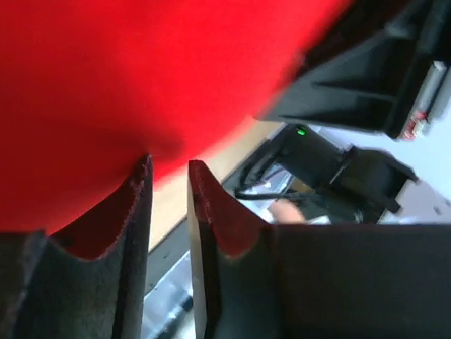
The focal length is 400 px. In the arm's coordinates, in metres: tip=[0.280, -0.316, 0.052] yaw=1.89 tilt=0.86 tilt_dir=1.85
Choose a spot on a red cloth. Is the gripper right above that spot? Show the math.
Red cloth: at (63, 23)
Spot straight below the gripper: (151, 146)
Offset right in the image ≈ -0.012 m
Offset up in the image ≈ 0.058 m
Image right, in the arm's axes = (cos(yaw), sin(yaw)) = (cos(1.89), sin(1.89)) = (-0.314, 0.949)
Image up, in the arm's axes = (-sin(yaw), cos(yaw)) = (-0.949, -0.314)
Move = offset right * image right + offset up * image up = -0.012 * (-0.314, 0.949) + 0.058 * (-0.949, -0.314) = (-0.051, -0.030) m
Goal = tip + move = (0.280, -0.316) + (-0.051, -0.030) = (0.229, -0.346) m
Length of the move = sqrt((-0.051)^2 + (-0.030)^2) = 0.059 m
Lined up (within 0.02 m)? 0.059 >= 0.02, so no
